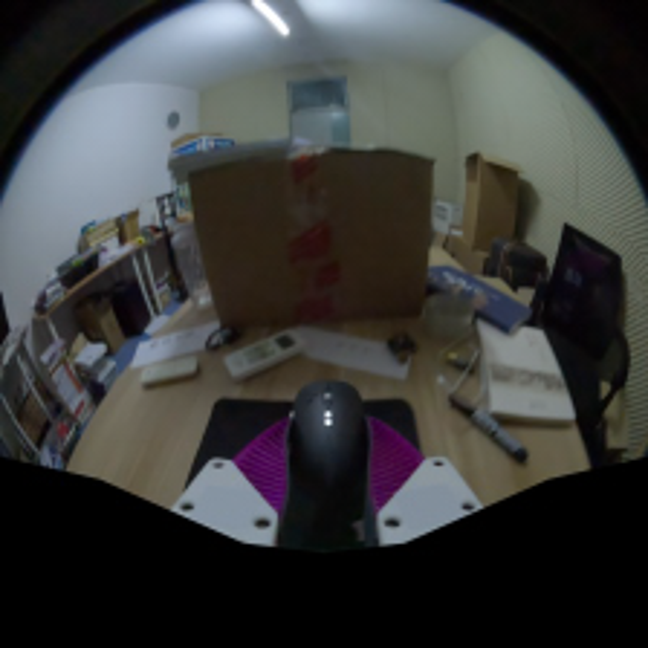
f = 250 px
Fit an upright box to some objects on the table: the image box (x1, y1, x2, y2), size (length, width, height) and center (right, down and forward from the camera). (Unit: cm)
black marker pen: [448, 393, 526, 463], [14.6, 2.2, 1.7], [20.5, 13.0, 24.3] cm

